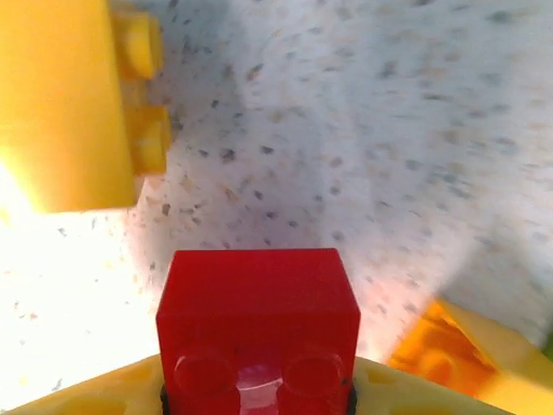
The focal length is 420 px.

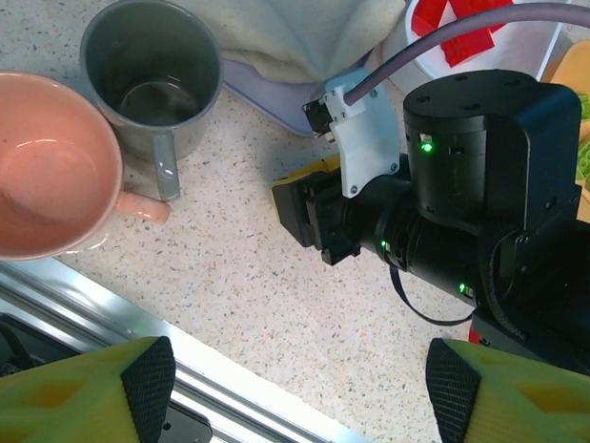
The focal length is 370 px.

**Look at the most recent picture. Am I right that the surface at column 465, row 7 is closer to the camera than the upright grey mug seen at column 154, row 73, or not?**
No

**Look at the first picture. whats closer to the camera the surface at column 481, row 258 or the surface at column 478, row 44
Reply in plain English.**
It's the surface at column 478, row 44.

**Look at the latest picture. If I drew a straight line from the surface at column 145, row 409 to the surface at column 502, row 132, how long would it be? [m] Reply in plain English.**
About 0.152 metres apart.

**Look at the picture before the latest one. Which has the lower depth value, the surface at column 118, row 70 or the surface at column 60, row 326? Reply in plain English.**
It's the surface at column 118, row 70.

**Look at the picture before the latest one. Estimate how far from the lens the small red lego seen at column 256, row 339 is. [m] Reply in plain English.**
It's about 0.067 metres away.

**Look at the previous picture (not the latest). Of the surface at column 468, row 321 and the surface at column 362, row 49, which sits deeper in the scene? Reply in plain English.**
The surface at column 468, row 321 is the more distant one.

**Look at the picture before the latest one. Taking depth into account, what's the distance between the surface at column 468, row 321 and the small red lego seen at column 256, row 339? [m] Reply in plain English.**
About 0.077 metres apart.

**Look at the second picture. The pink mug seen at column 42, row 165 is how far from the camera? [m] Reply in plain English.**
Around 0.285 metres.

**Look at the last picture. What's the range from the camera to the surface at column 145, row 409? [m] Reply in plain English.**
Roughly 0.078 metres.

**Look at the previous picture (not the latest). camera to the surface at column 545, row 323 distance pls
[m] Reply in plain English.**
Close to 0.137 metres.

